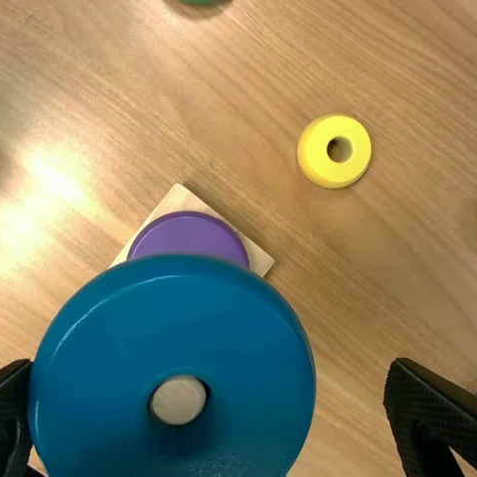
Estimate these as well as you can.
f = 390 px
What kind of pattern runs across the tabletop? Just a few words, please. Light brown wood grain
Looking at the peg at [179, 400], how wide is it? 1.2 cm
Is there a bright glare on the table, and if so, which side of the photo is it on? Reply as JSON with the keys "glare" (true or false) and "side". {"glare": true, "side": "left"}
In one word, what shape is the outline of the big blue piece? Circle
